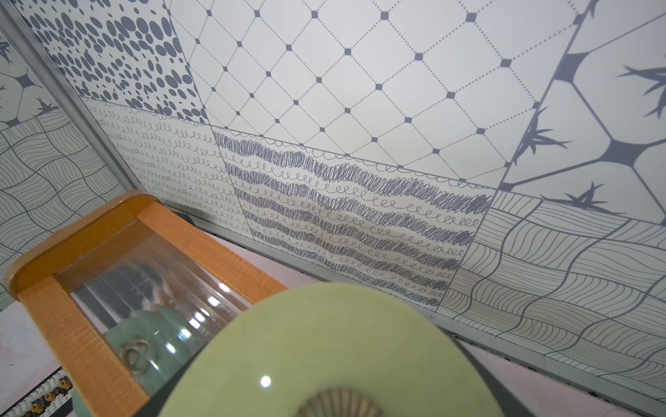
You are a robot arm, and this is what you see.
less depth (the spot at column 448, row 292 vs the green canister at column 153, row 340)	the green canister at column 153, row 340
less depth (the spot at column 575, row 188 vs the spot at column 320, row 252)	the spot at column 575, row 188
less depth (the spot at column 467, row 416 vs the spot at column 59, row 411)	the spot at column 467, row 416
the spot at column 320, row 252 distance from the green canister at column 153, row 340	14 in
